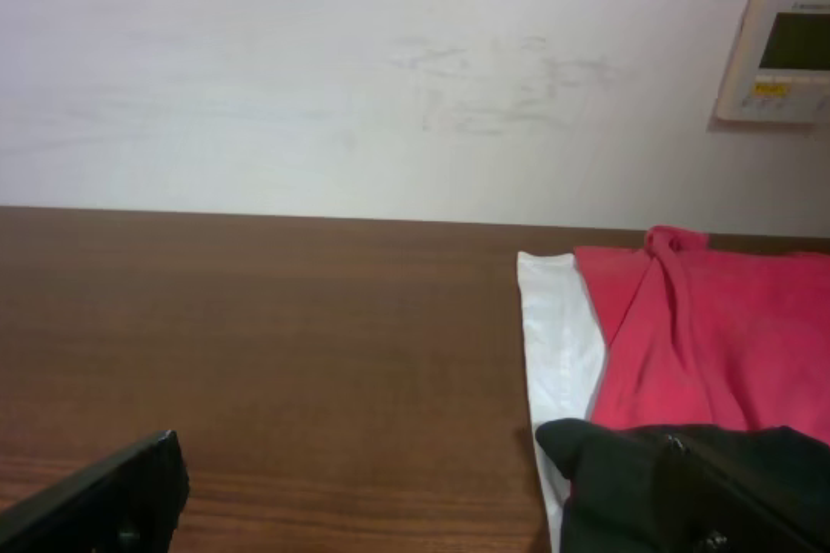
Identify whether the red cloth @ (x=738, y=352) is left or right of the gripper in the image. Right.
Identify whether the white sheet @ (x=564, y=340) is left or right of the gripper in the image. Right.
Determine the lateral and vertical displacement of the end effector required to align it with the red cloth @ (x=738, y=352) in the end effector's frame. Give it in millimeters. Right: 250 mm, then down: 146 mm.
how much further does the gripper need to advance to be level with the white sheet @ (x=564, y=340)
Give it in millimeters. 279 mm.
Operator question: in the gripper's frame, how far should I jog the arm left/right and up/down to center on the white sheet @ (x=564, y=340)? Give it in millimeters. Right: 118 mm, then down: 148 mm.
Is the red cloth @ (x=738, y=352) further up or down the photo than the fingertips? Up.
